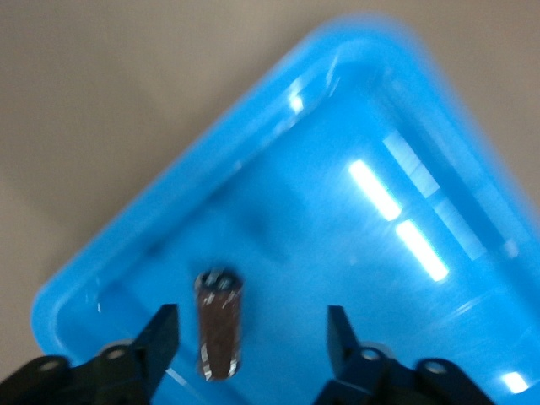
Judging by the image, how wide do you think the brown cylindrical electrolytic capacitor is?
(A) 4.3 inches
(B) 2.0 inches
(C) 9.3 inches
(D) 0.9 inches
D
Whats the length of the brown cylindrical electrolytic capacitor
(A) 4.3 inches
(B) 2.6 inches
B
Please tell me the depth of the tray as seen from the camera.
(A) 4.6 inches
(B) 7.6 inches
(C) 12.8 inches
B
